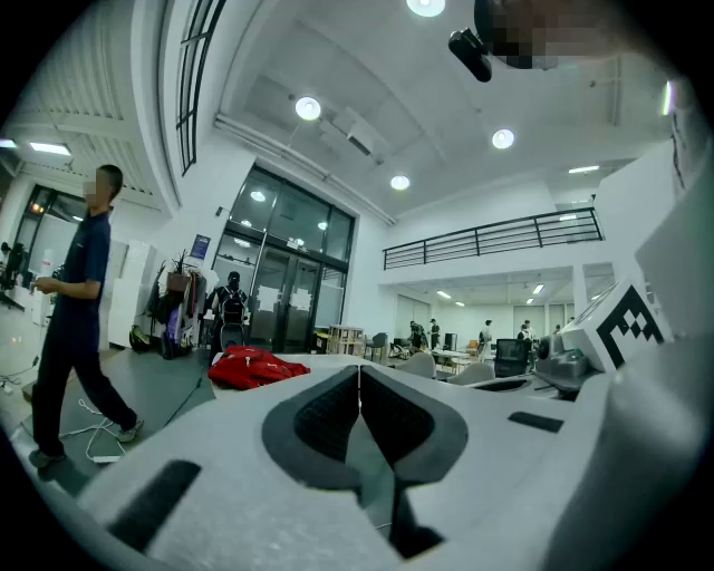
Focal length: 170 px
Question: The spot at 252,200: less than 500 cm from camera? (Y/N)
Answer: Y

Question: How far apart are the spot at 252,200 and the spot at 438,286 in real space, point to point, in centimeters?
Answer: Roughly 561.5 cm.

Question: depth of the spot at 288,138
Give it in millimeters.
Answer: 3378 mm.

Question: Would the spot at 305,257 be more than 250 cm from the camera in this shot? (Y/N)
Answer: Y

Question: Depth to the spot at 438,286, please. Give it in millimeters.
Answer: I'd estimate 4848 mm.

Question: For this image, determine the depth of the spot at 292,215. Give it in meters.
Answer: It's 4.197 m away.

